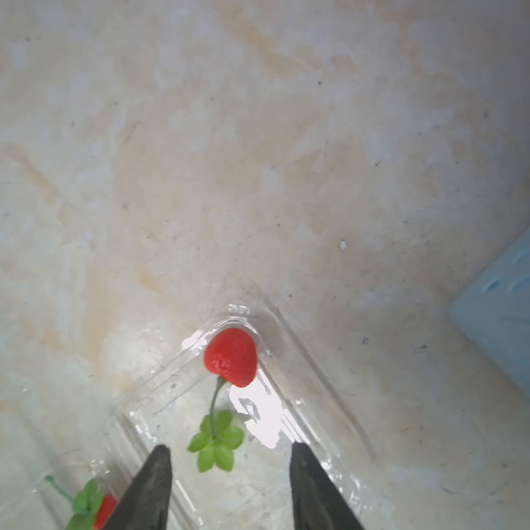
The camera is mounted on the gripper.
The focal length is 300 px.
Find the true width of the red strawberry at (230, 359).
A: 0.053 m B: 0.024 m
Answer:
B
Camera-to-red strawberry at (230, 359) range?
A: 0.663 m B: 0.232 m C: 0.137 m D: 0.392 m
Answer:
C
